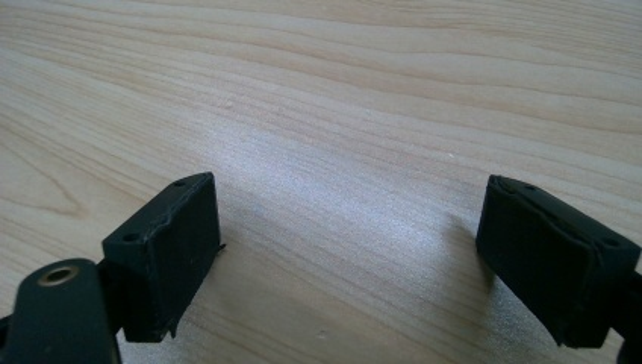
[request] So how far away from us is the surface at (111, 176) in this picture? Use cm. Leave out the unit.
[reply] 11.2
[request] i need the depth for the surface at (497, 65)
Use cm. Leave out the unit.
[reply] 13.6
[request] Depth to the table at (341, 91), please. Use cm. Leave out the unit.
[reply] 12.9
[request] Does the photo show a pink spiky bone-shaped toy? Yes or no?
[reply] no
